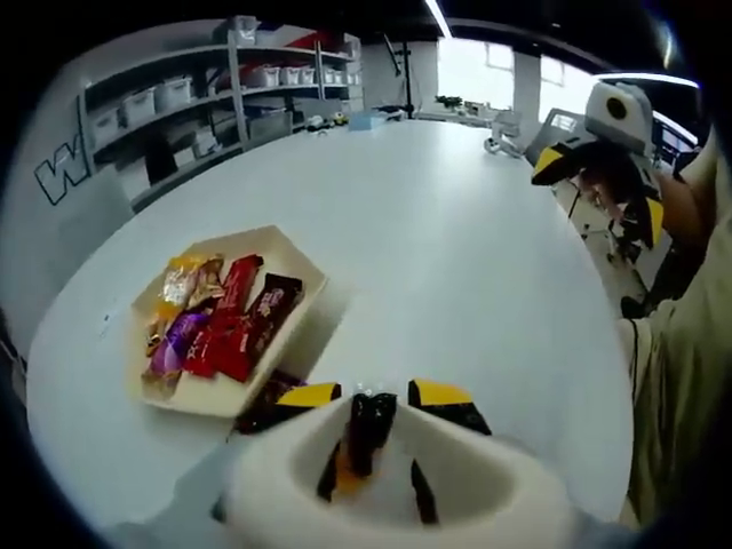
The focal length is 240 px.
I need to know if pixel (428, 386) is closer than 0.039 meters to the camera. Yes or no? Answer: no
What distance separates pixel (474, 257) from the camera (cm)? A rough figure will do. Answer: roughly 23 centimeters
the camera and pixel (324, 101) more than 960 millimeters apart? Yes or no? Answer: yes
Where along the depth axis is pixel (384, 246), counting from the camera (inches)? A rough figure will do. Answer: roughly 10 inches
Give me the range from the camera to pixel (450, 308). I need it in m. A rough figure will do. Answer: roughly 0.19 meters
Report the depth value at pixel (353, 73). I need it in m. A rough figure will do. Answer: roughly 3.08 meters
